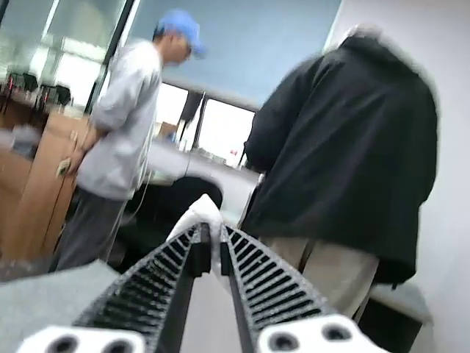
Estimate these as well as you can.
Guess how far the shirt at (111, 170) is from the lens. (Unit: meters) 1.149 m.
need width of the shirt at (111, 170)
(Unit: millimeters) 209 mm.
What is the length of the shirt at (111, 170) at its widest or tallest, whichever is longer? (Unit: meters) 0.547 m.
